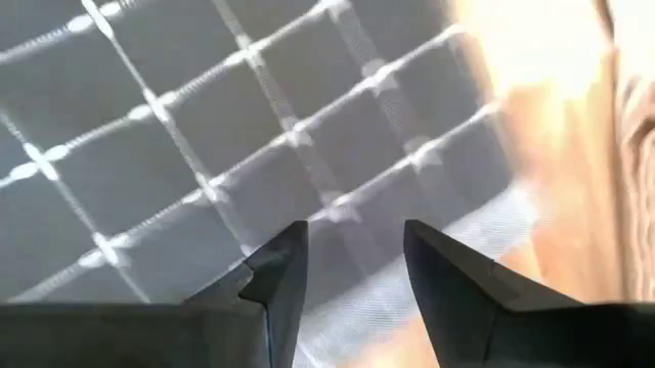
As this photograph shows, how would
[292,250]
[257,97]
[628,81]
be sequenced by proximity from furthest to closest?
[628,81], [257,97], [292,250]

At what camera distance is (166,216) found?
10.7 cm

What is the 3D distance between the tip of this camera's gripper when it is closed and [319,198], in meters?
0.021

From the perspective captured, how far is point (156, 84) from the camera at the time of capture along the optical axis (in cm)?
10.5

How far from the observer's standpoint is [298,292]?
84 mm

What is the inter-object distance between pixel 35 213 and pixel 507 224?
16.9cm

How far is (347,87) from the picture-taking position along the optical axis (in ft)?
0.393

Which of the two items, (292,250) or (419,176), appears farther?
(419,176)

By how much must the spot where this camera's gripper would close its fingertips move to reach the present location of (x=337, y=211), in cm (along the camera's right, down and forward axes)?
(-0.6, -0.9, 1.2)

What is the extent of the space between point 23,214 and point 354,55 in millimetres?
117

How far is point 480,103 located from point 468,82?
10mm

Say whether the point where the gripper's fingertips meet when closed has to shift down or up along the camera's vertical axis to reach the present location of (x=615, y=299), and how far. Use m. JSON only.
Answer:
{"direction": "down", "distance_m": 0.036}

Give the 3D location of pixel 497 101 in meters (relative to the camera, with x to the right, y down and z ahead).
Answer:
(0.071, -0.034, 0.136)

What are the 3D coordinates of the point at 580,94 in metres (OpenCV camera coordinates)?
(0.114, -0.040, 0.147)

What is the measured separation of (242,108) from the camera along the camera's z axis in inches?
4.38

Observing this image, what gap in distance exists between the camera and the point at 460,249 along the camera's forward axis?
0.270 feet

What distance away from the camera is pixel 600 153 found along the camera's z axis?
0.496 feet

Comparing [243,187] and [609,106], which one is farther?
[609,106]

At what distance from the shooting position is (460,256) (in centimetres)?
7.9

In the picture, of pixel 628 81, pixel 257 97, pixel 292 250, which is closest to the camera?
pixel 292 250

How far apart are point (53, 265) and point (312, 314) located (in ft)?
0.276

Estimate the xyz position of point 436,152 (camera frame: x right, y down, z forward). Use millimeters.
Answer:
(44, -13, 130)

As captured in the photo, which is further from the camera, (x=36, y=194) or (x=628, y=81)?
(x=628, y=81)

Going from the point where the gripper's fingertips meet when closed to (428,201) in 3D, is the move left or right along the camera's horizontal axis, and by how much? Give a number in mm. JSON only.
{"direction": "right", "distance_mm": 30}

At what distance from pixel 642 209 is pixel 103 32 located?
0.234 metres

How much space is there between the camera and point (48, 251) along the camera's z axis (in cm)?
10.0
